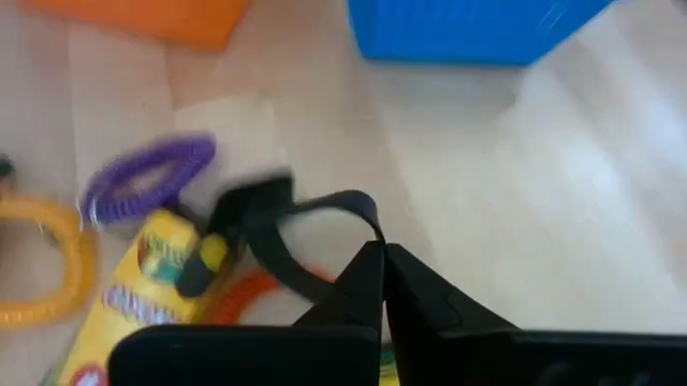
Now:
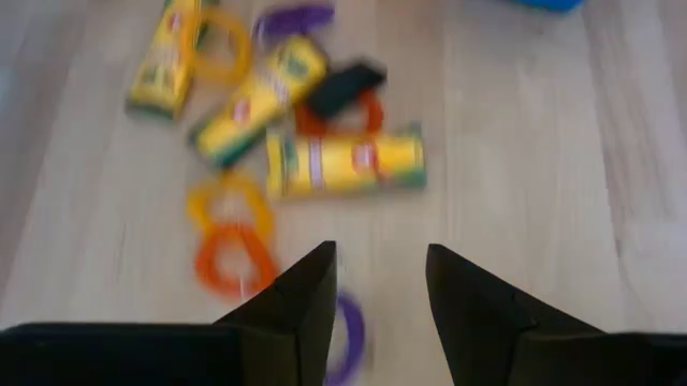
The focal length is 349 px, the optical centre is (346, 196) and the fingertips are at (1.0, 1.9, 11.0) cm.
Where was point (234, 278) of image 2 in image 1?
out of view
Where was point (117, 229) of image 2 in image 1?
out of view
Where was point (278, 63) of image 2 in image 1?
[141, 268]
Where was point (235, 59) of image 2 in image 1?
[68, 266]
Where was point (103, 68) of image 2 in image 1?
out of view
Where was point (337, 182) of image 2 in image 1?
out of view
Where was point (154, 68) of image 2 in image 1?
out of view
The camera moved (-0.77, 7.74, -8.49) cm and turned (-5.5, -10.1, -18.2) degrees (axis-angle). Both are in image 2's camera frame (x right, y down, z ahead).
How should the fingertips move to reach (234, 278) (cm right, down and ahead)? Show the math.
In image 1: out of view, so can't triangulate
Depth by eye: about 20.9 cm
Right of the camera = (x - centre x) * depth / focal length = (234 - 346) * 20.9 / 349 = -6.7 cm
Down from the camera = (y - centre y) * depth / focal length = (278 - 196) * 20.9 / 349 = 4.9 cm
Offset = (right, down, depth) - fingertips = (-6.7, 4.9, 20.9) - (1.0, 1.9, 11.0) = (-7.7, 3.0, 9.9) cm
Between the fingers? no
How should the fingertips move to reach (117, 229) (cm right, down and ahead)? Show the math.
In image 1: out of view, so can't triangulate
Depth by eye: about 22.3 cm
Right of the camera: about -14.8 cm
Down from the camera: about 2.2 cm
Offset = (right, down, depth) - fingertips = (-14.8, 2.2, 22.3) - (1.0, 1.9, 11.0) = (-15.8, 0.3, 11.3) cm
Between the fingers? no
